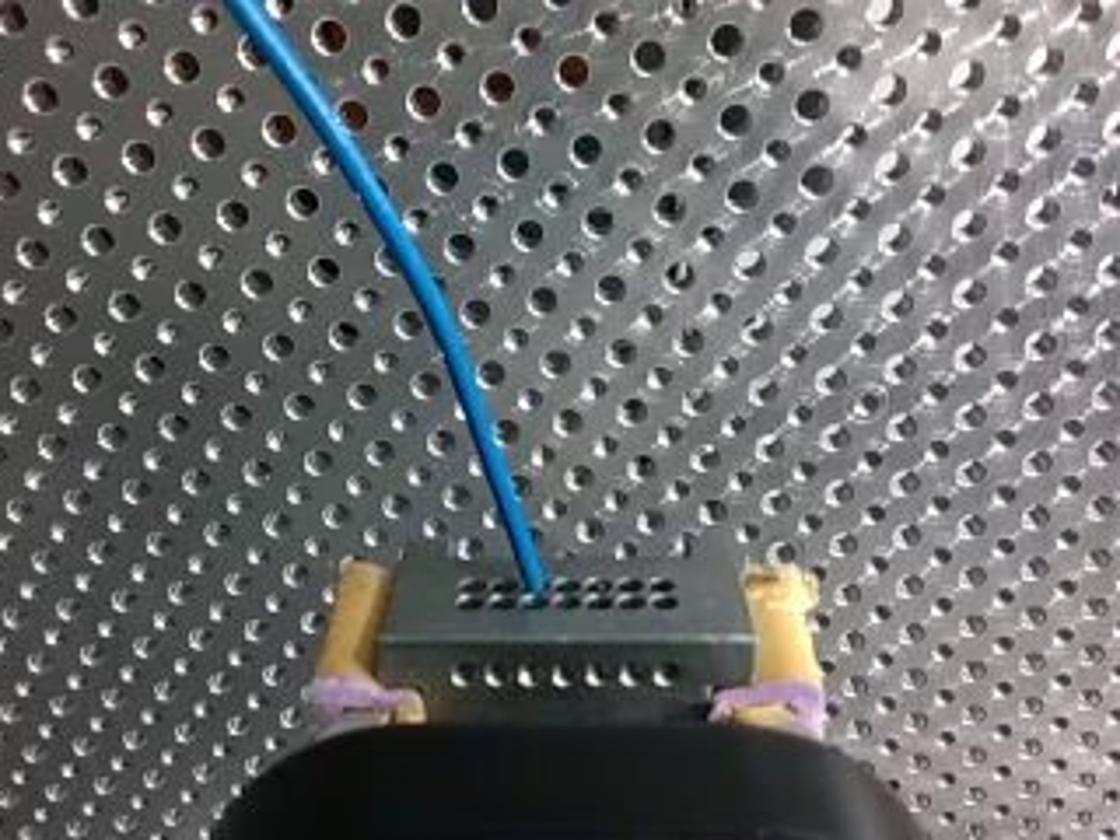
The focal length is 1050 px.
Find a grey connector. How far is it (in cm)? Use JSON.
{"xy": [565, 621], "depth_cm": 11.4}
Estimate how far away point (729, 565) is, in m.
0.123
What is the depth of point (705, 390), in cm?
32.2
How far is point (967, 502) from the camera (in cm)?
33.5
